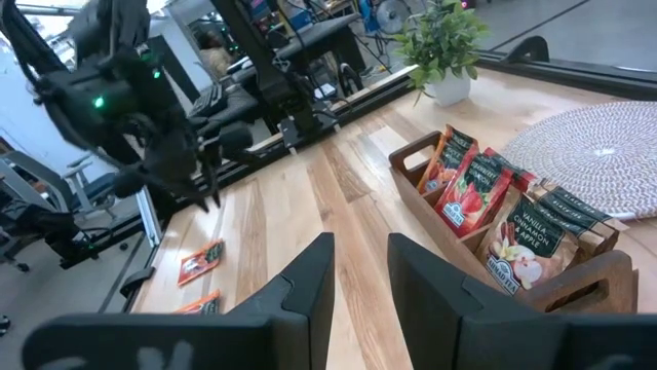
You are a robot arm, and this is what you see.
> sideways and vertical correction to aim the gripper at the tray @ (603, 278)? No need to be exact.
right 0.15 meters, down 0.06 meters
> If the gripper moves 0.05 meters in the direction it points, is it still short of the tray, or not? (yes/no)
yes
